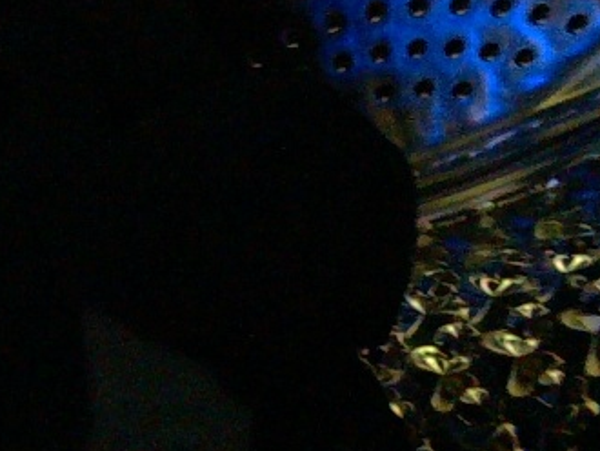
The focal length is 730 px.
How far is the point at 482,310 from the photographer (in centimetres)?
33.2

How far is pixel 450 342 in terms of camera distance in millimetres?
326

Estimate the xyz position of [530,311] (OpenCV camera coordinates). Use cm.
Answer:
(9.8, 3.8, 32.2)

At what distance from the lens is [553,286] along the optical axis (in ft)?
1.068

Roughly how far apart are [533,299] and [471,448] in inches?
2.89

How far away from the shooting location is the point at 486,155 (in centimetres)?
37.2

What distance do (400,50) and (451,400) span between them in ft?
0.528

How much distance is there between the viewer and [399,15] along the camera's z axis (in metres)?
0.342

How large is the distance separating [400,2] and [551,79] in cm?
7.8

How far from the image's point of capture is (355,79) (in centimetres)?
36.1

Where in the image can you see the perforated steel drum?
(595, 290)

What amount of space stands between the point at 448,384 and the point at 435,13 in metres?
0.163

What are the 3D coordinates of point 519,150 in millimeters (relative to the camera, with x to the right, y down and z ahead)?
(104, -35, 368)

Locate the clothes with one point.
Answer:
(250, 233)

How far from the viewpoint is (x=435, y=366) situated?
1.053 ft

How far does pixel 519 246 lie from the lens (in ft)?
1.141
